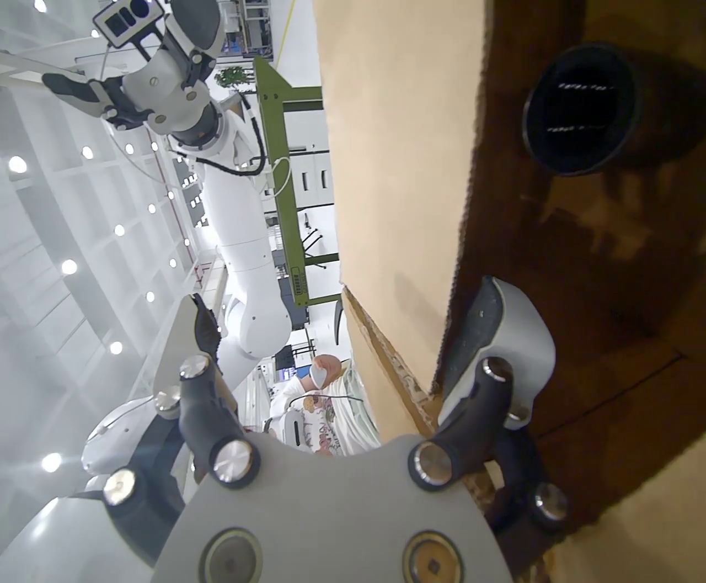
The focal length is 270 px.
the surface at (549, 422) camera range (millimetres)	103
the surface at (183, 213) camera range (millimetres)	6546
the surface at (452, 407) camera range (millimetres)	79
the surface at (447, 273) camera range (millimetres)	88
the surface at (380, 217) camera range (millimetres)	123
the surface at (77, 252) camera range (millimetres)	4279
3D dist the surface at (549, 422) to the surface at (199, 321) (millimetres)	150
